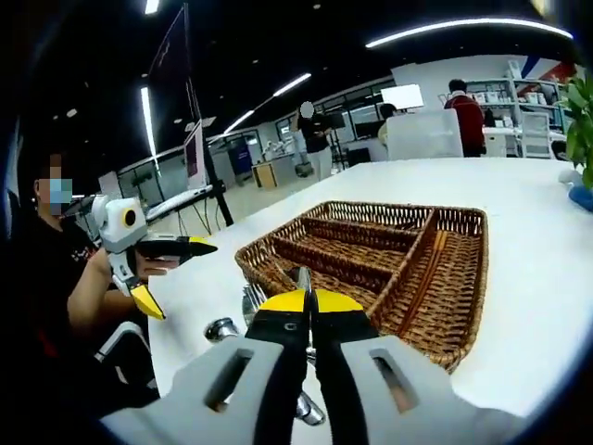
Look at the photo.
Is the spot at column 389, row 78 nearer to the point the photo was taken from than the spot at column 386, row 298? Reply YES or NO.
=> NO
How far is the spot at column 410, row 298 from me, looking through this camera?
=> Looks like 0.188 metres.
Estimate depth: the spot at column 363, row 288.
=> The depth is 0.231 metres.
What distance separates the spot at column 182, row 306 from the camera?
=> Depth: 0.273 metres.
Distance from camera to the spot at column 168, row 130: does it exceed 1.8 metres? Reply YES or NO.
=> YES
Quick check: how far is the spot at column 327, row 197 from the spot at column 182, row 306?
=> Roughly 0.533 metres.
Estimate how far from the lens the spot at column 327, row 197 is.
=> The camera is 0.660 metres from the spot at column 327, row 197.
